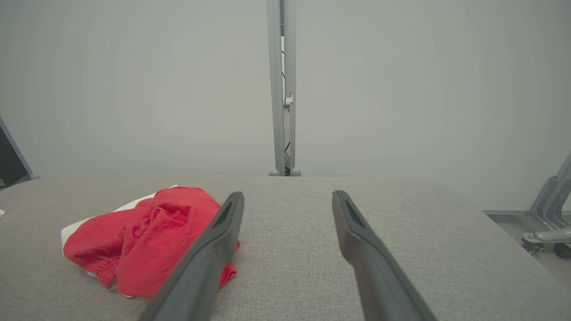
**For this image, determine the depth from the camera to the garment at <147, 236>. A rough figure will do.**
Approximately 0.20m.

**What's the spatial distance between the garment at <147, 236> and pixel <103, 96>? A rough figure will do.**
Approximately 0.73m.

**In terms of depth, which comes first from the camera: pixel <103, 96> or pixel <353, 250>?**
Pixel <353, 250>.

